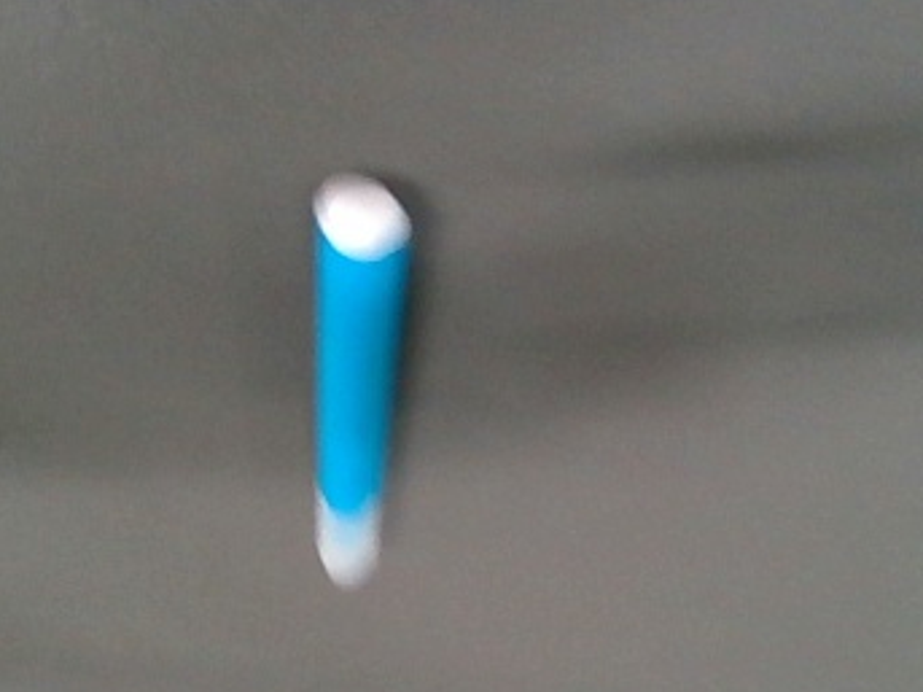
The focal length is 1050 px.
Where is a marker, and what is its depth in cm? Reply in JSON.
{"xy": [361, 222], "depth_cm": 18.4}
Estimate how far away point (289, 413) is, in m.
0.25
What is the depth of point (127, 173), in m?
0.19
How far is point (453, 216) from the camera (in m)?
0.19
